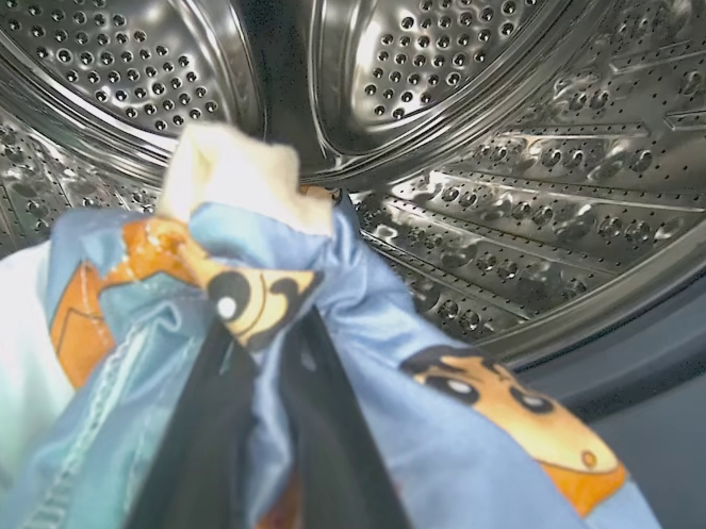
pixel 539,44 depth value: 41.2 cm.
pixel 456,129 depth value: 45.4 cm.
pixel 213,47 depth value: 39.5 cm.
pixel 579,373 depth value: 19.7 cm.
